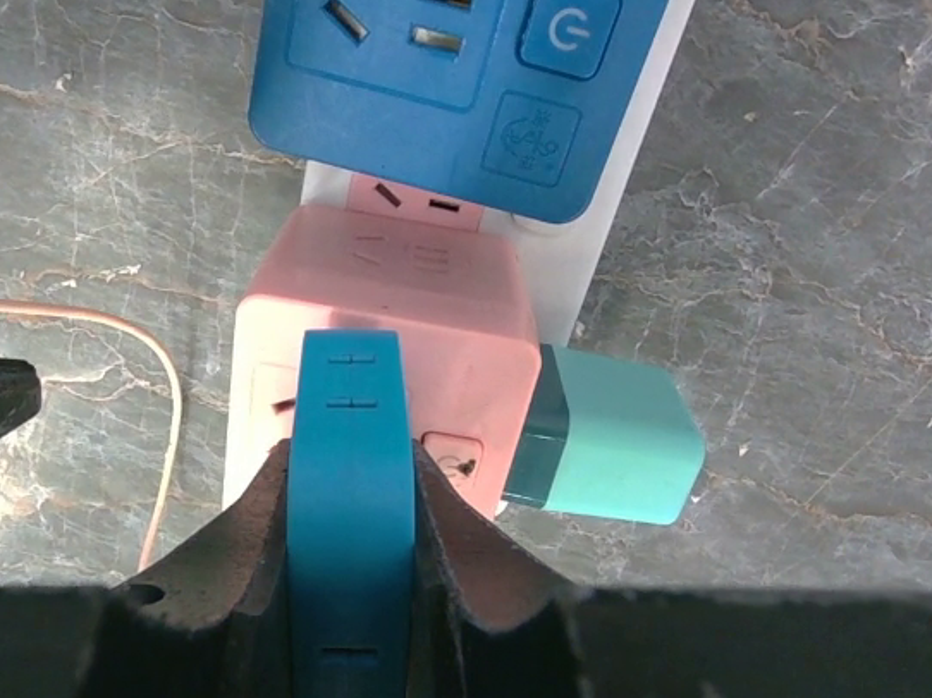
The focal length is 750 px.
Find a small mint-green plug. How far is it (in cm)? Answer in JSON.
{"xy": [607, 437], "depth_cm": 16.2}
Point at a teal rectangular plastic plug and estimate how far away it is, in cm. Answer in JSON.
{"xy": [349, 523], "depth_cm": 9.4}
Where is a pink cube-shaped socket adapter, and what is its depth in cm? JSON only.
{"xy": [392, 308], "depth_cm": 14.2}
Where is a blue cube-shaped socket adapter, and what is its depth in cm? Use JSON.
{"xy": [461, 59], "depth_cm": 11.4}
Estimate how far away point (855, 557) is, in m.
0.27
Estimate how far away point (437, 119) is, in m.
0.12
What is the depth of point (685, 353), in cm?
23.3
